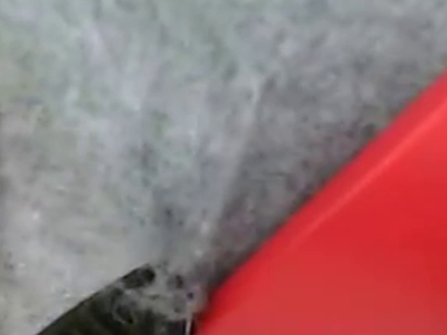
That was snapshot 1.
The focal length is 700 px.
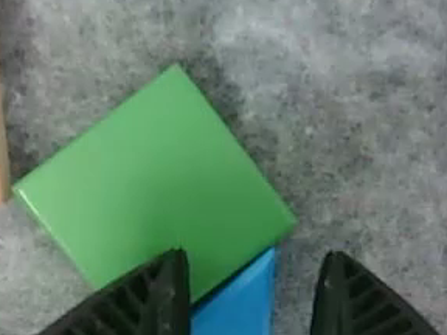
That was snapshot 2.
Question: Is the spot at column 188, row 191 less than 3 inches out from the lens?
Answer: no

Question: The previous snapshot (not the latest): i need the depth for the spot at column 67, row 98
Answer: 3.8 inches

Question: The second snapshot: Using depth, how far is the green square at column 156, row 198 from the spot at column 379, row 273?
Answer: 1.8 inches

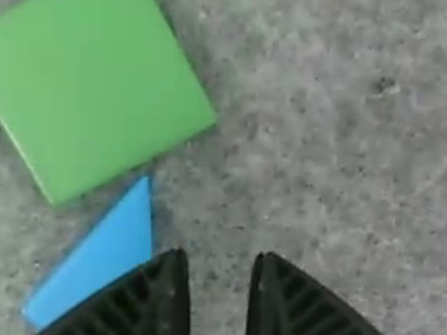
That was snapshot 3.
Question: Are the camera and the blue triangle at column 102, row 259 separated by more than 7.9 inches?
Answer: no

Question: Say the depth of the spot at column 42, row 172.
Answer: 5.0 inches

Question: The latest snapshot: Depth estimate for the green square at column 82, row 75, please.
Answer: 5.0 inches

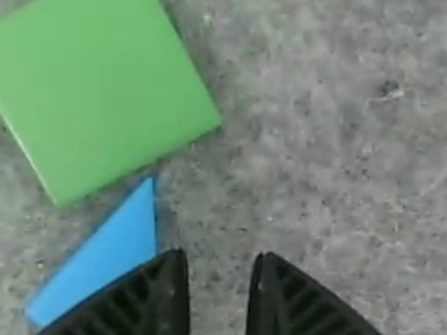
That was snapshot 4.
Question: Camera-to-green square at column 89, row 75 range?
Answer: 5.0 inches

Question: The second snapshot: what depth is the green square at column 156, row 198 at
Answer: 4.7 inches

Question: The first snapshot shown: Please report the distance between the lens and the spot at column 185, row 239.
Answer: 4.2 inches

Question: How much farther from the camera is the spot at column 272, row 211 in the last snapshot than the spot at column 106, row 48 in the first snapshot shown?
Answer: 1.9 inches

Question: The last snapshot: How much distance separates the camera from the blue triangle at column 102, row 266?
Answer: 5.2 inches

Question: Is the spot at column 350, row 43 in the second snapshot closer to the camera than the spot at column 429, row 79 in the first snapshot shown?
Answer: no

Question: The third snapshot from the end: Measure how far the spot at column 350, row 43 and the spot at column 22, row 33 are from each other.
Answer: 2.3 inches

